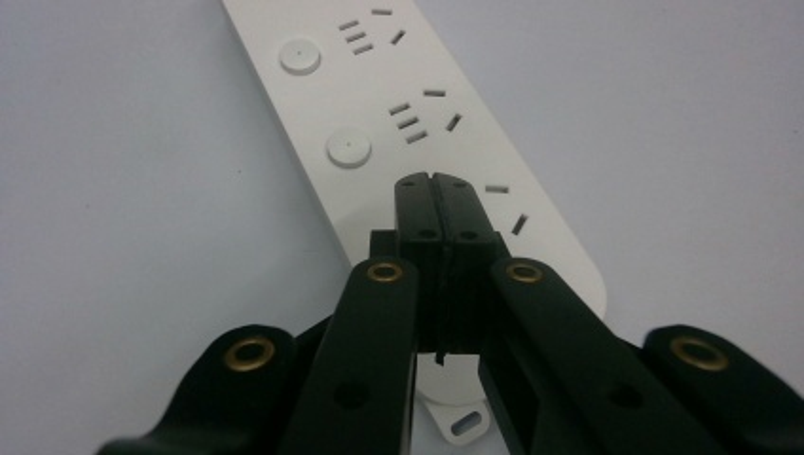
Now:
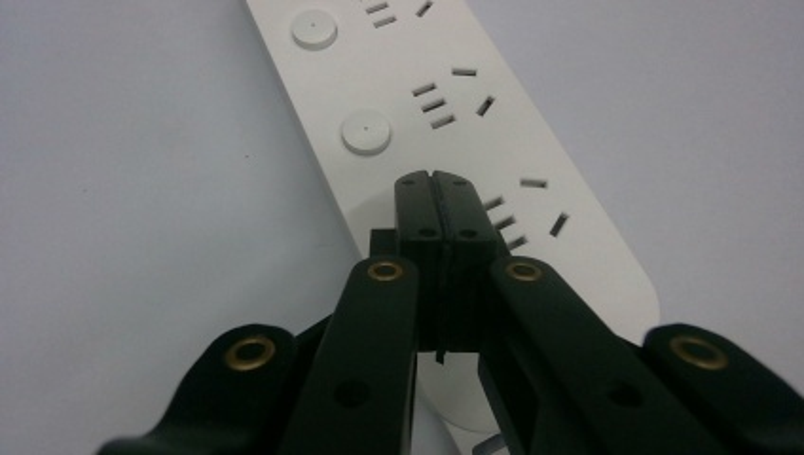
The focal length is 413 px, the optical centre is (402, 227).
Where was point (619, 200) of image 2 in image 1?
[576, 202]
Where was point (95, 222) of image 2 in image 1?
[98, 235]
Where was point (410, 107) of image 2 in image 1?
[387, 124]
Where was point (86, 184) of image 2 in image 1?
[88, 201]
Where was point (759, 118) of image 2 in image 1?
[695, 128]
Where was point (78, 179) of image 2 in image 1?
[81, 195]
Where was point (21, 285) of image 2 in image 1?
[30, 296]
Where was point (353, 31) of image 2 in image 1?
[335, 58]
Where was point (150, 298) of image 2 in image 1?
[153, 304]
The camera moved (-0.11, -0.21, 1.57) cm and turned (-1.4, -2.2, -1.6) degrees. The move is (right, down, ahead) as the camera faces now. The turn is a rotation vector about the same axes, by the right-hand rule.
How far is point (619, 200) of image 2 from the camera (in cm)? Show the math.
In image 1: (576, 202)
Lens distortion: small
Without the rotation = (576, 202) rotated by (1.4, 2.2, 1.6) degrees = (596, 197)
Shift in x = 596 - 619 = -23 px
Pixels from centre = 596 - 402 = 194 px
Depth = (focal length × move right - pixels from centre × move ahead) / shift = (413 × (-0.11) - 194 × 1.57) / (-23) = (-45.43 - 304.58) / (-23) = -350.01 / (-23) = 15.2 cm
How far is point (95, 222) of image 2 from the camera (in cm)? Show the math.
In image 1: (98, 235)
Lens distortion: small
Without the rotation = (98, 235) rotated by (1.4, 2.2, 1.6) degrees = (122, 217)
Shift in x = 122 - 95 = 27 px
Pixels from centre = 122 - 402 = -280 px
Depth = (focal length × move right - pixels from centre × move ahead) / shift = (413 × (-0.11) - (-280) × 1.57) / 27 = (-45.43 - (-439.6)) / 27 = 394.17 / 27 = 14.6 cm
